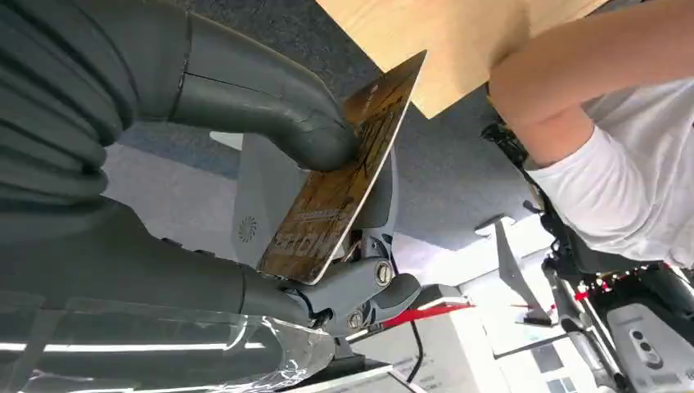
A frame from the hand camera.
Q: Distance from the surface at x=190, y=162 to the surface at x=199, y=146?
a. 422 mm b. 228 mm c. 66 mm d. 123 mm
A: d. 123 mm
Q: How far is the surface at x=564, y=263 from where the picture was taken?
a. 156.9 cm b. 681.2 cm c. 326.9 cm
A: a. 156.9 cm
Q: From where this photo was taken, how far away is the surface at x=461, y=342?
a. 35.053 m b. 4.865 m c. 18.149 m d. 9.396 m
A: b. 4.865 m
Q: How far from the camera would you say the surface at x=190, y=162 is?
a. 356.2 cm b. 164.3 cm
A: b. 164.3 cm
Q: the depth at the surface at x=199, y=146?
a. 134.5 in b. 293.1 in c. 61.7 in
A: c. 61.7 in
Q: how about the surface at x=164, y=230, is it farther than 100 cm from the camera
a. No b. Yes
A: b. Yes
